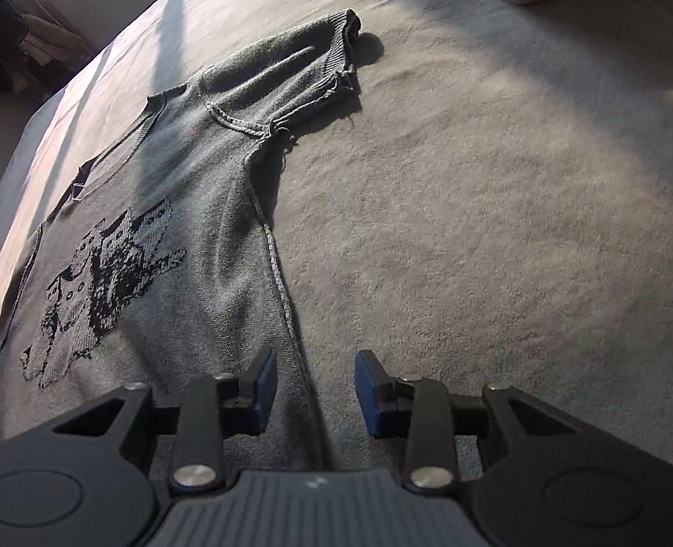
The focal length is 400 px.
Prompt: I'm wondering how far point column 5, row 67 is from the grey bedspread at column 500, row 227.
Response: That's roughly 268.5 cm.

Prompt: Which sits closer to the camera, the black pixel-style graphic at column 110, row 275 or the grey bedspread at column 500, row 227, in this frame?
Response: I'd say the grey bedspread.

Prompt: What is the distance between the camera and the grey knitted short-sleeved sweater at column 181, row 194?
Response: 30.7 cm or so.

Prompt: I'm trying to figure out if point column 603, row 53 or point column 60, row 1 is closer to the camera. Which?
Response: Looks like point column 603, row 53.

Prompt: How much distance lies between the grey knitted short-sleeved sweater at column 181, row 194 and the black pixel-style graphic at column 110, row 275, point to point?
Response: Around 9.4 cm, point to point.

